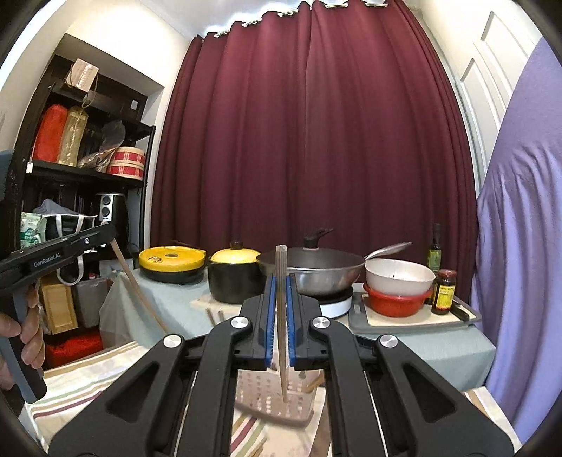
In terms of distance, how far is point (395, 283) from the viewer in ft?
1.582

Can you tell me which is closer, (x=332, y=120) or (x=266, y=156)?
(x=332, y=120)

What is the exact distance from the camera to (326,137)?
0.931 metres

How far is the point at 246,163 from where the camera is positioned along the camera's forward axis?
1.098 meters

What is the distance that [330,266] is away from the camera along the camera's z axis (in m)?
0.512

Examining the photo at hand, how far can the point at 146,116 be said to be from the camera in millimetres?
1174

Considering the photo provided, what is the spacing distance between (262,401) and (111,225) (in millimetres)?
372

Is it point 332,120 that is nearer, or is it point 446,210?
point 446,210

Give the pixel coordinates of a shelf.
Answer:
[70, 176]

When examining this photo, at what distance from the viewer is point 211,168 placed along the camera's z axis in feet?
3.694

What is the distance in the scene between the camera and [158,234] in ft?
3.879

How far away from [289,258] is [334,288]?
14.5 cm

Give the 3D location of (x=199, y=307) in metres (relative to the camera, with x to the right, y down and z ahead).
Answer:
(-0.264, 0.261, 0.633)

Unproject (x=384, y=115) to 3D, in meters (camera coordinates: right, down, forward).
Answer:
(0.493, -0.526, 0.846)

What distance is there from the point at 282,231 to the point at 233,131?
629 millimetres

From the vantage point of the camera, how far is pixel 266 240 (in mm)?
1073

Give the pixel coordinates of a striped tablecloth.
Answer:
(88,383)

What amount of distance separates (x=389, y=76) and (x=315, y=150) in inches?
23.72

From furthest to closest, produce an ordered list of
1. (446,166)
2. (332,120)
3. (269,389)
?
(332,120), (446,166), (269,389)
